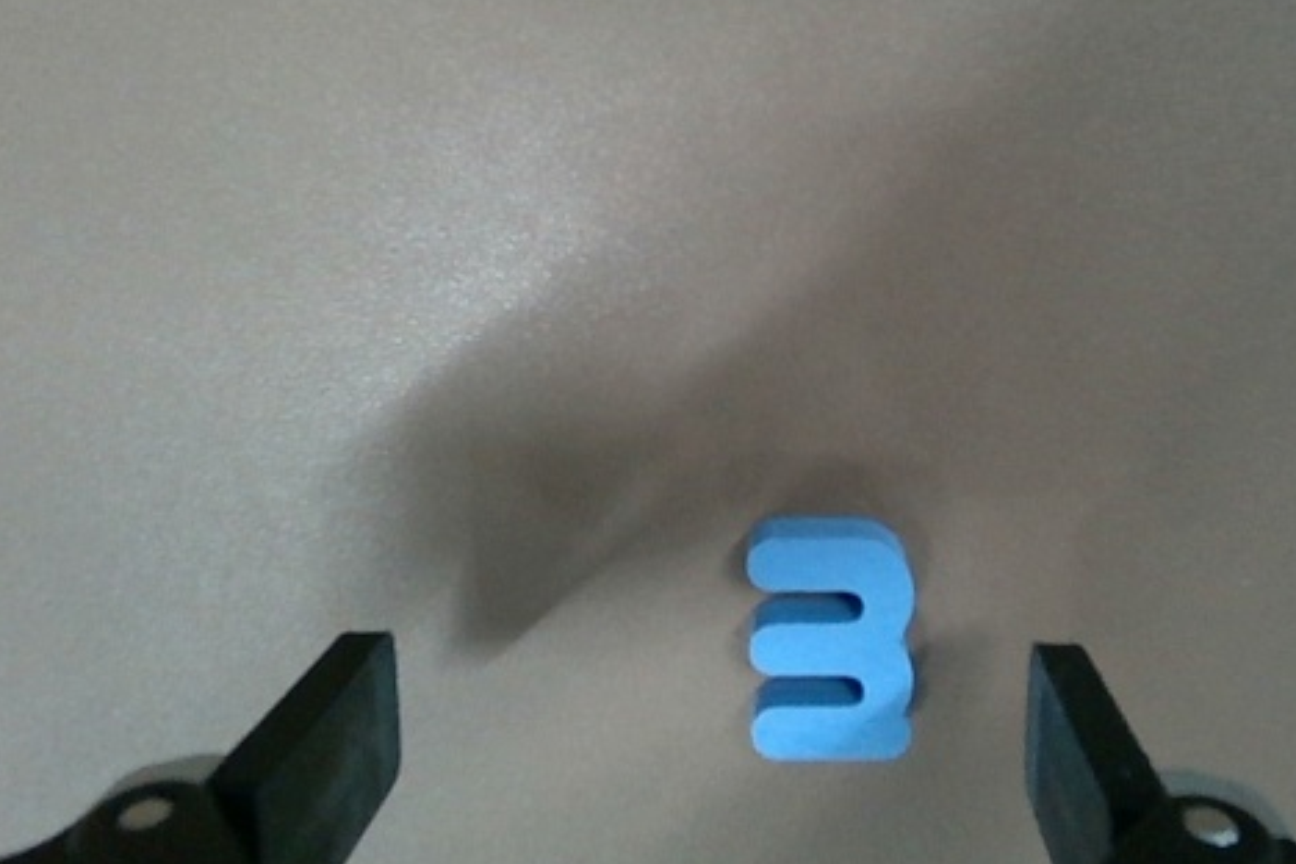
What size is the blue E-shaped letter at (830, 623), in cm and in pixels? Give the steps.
Real span ≈ 3.8 cm
Opposite edges: (830, 519), (830, 760)
Apparent span = 760 − 519 = 241 px
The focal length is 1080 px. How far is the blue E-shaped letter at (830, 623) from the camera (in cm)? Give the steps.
Distance = focal length × real span ÷ apparent span = 1080 × 3.8 ÷ 241 = 17.0 cm
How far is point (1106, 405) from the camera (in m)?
0.16
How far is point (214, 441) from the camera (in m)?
0.16
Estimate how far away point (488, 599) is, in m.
0.17
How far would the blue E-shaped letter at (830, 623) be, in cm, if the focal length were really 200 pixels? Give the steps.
Distance = focal length × real span ÷ apparent span = 200 × 3.8 ÷ 241 = 3.2 cm
